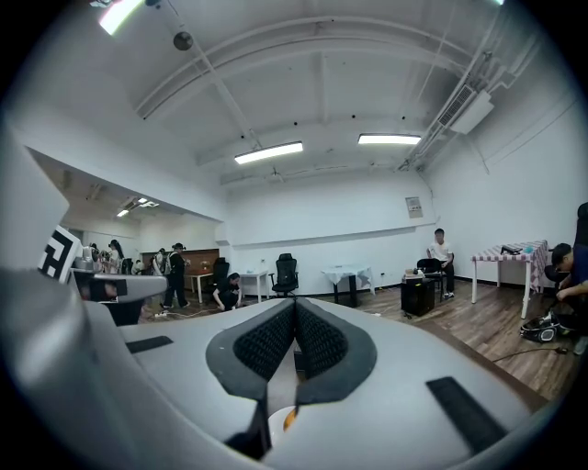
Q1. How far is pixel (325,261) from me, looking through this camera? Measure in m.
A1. I'd say 3.400 meters.

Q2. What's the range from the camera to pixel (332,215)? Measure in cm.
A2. That's 348.8 centimeters.

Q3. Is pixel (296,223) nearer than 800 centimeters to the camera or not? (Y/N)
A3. Y

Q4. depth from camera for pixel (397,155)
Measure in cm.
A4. The depth is 293.7 centimeters.

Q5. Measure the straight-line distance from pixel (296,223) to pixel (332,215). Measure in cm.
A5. Roughly 94.8 centimeters in a straight line.

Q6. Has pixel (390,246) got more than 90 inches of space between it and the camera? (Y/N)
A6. Y

